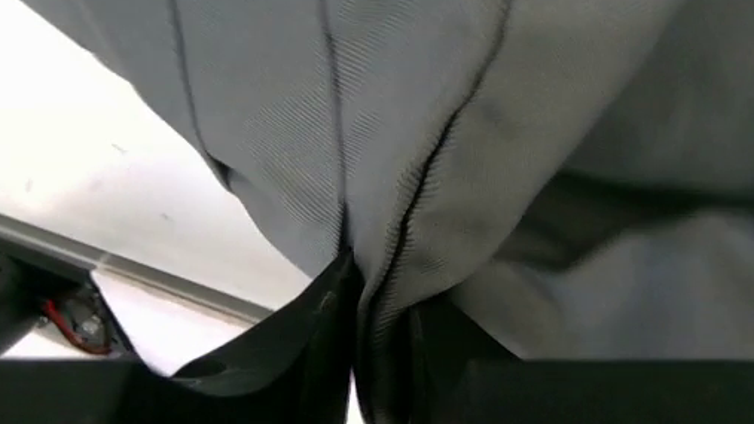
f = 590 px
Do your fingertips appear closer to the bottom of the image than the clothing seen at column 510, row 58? yes
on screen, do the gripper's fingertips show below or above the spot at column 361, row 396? above
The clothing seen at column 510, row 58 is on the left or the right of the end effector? right
